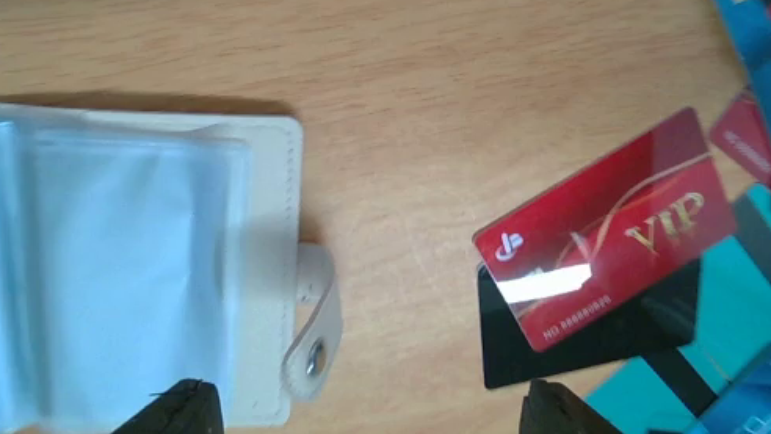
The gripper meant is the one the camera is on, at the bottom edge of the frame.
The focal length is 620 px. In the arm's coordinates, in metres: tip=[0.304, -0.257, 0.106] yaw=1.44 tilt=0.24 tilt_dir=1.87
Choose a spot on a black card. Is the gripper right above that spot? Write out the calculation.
Black card: pixel (655, 320)
Going straight down, the gripper lands at: (303, 205)
Offset right in the image ≈ 0.131 m
Offset up in the image ≈ -0.057 m
Image right, in the arm's axes = (cos(yaw), sin(yaw)) = (cos(1.44), sin(1.44)) = (0.130, 0.991)
Image up, in the arm's axes = (-sin(yaw), cos(yaw)) = (-0.991, 0.130)
Move = offset right × image right + offset up × image up = 0.131 × (0.130, 0.991) + (-0.057) × (-0.991, 0.130) = (0.074, 0.122) m
New position = tip + move = (0.304, -0.257) + (0.074, 0.122) = (0.378, -0.135) m
Distance to move = √(0.074² + 0.122²) = 0.143 m
Lined up (within 0.02 m)? 0.143 ≥ 0.02, so no
